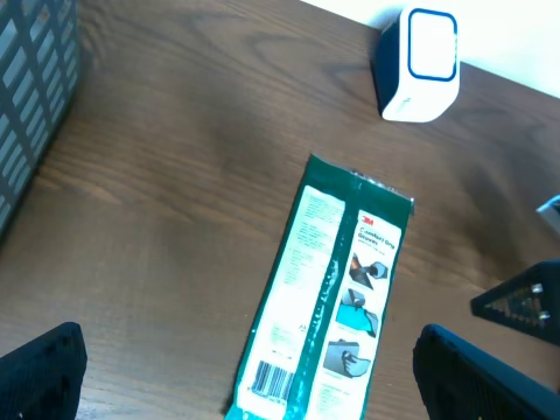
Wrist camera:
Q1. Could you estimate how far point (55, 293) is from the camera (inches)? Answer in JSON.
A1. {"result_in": 13.1}

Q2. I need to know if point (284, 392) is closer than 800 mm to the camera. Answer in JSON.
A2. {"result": true}

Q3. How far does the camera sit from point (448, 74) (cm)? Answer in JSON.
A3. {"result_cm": 48.4}

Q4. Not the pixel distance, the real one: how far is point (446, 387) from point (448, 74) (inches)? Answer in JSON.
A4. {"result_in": 18.9}

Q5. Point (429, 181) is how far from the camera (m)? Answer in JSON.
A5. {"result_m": 0.513}

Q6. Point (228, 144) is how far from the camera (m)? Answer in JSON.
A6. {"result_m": 0.435}

